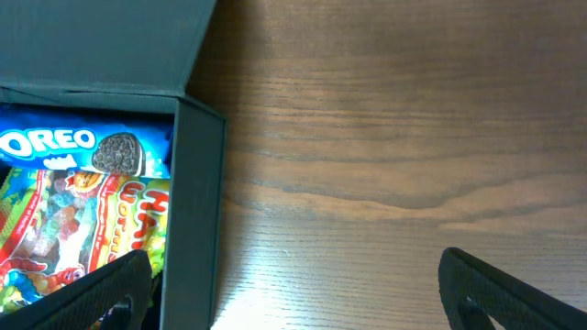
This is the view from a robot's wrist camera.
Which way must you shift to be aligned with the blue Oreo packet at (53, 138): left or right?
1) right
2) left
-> 2
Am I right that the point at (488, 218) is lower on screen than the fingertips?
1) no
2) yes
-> 1
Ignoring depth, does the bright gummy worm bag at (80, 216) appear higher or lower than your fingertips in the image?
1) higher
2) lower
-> 1
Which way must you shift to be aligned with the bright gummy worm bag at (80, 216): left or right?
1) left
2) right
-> 1
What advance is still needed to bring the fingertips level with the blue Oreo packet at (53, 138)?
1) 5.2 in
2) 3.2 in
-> 1
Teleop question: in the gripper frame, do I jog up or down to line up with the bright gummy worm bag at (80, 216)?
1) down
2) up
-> 1
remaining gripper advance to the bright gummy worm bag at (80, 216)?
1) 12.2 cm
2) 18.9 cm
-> 1
